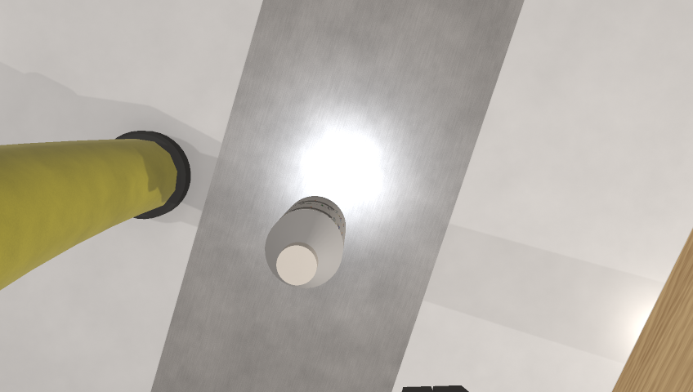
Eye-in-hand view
Is it pixel (554,184) or the bottle seen at (306,242) that's closer to the camera? Answer in a sentence. -> Depth-wise, of pixel (554,184) and the bottle seen at (306,242), the nearer is the bottle seen at (306,242).
Give me the range from the camera to pixel (382,311). Answer in a sentence. -> The camera is separated from pixel (382,311) by 59.3 centimeters.
Find the distance between pixel (662,362) and the camera. Answer in a sentence. -> The camera is separated from pixel (662,362) by 149.0 centimeters.
Find the depth of pixel (281,342). Answer in a sentence. -> In this image, the depth of pixel (281,342) is roughly 60.0 centimeters.
